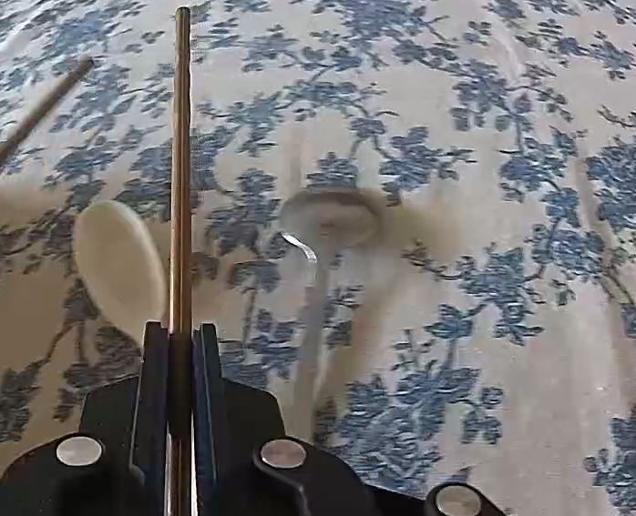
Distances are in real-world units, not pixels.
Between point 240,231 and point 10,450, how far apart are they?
0.13 meters

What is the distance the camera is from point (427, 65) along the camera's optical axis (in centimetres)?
31.7

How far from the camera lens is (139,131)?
295mm

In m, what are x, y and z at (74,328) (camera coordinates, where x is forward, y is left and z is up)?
(0.213, 0.098, -0.031)

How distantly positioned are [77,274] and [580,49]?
1.079 ft

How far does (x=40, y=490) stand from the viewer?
0.208ft

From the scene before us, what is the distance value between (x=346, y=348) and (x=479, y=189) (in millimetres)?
101

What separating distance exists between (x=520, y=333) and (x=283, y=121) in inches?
6.45

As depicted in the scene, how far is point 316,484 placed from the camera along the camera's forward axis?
0.242 feet

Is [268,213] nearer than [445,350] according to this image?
No

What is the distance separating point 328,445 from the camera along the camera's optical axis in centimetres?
18.0

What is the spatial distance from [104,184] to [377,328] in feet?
0.51

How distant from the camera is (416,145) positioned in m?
0.27

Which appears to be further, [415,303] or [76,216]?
[76,216]

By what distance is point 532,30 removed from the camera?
0.34m

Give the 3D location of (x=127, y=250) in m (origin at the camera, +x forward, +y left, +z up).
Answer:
(0.228, 0.080, 0.003)

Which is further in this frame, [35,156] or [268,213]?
[35,156]

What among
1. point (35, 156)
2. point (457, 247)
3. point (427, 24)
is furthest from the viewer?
point (427, 24)

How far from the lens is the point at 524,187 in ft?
0.82

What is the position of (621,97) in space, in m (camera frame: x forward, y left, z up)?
(0.290, -0.186, 0.086)

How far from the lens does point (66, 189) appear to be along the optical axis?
0.876ft

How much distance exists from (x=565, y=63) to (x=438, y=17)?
94 mm

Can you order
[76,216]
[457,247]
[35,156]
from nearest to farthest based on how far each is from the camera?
[457,247] < [76,216] < [35,156]
